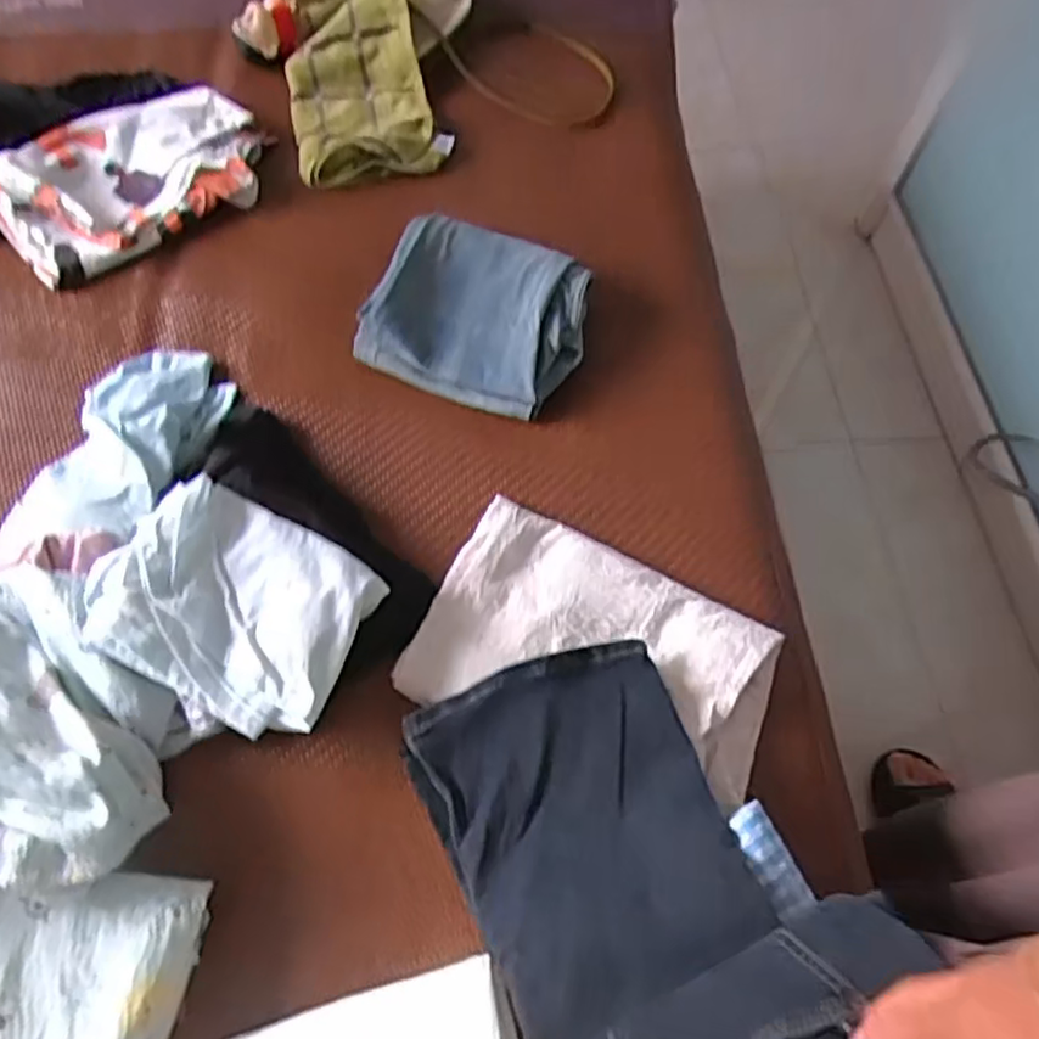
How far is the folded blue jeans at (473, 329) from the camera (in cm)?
86.1
